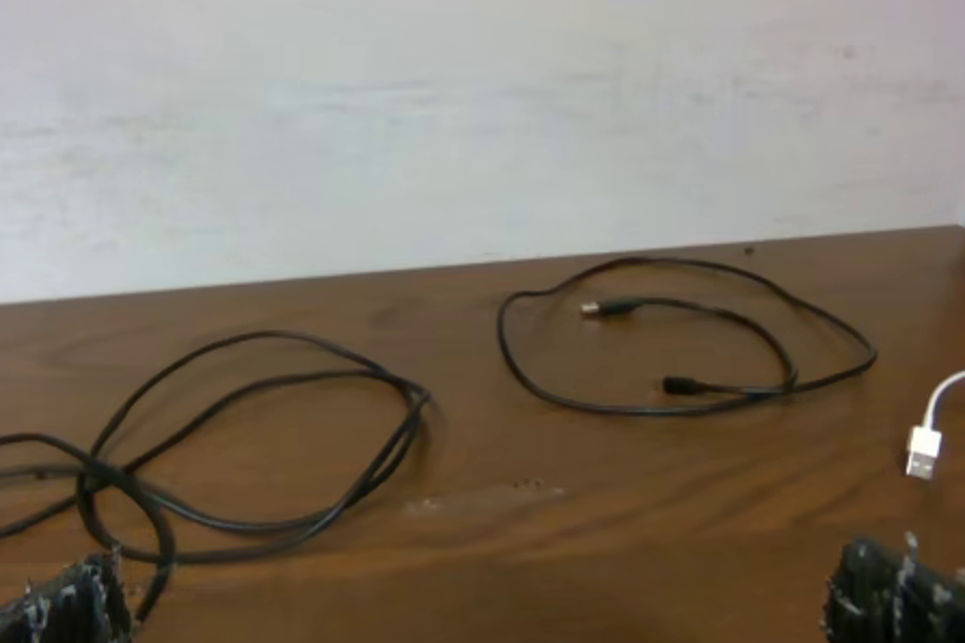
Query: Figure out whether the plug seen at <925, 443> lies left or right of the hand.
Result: right
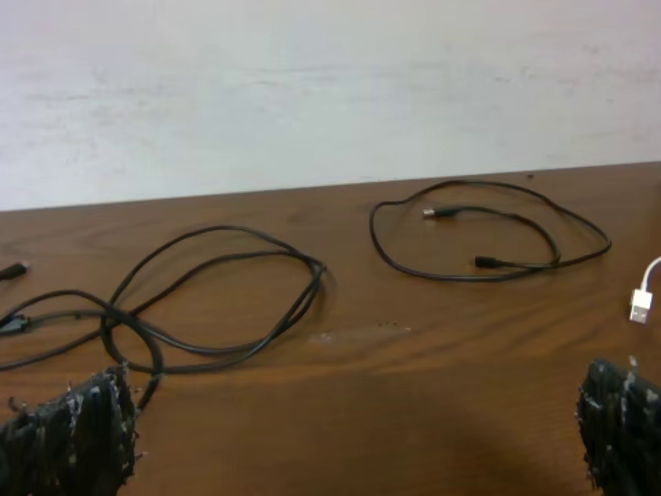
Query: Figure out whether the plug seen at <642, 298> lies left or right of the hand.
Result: right
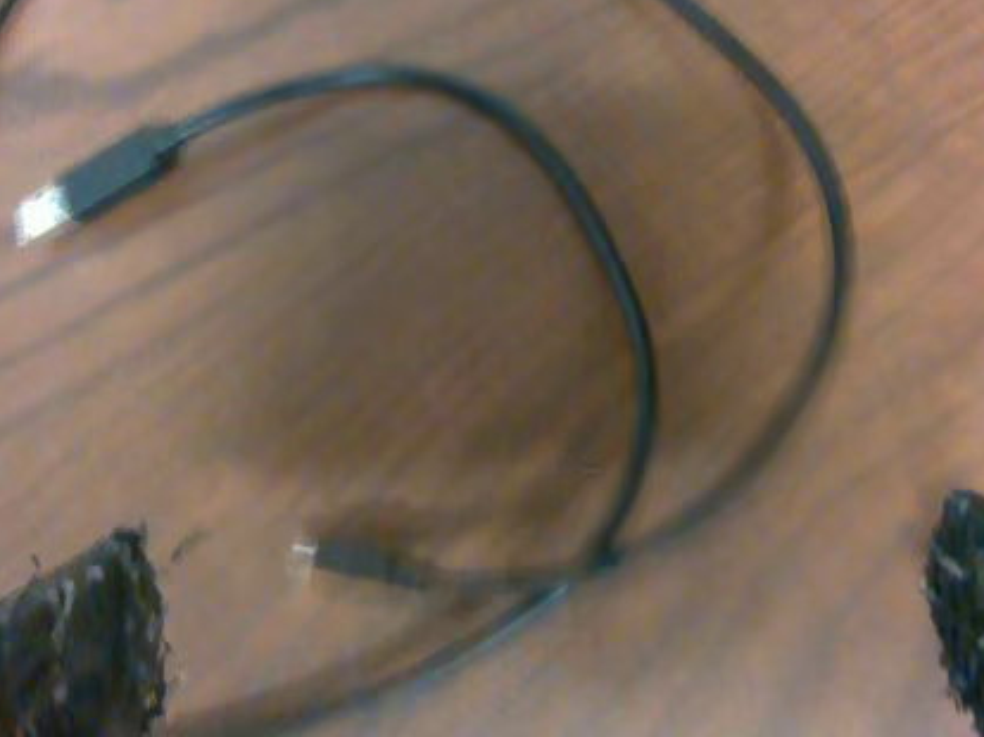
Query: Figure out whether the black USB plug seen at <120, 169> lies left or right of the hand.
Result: left
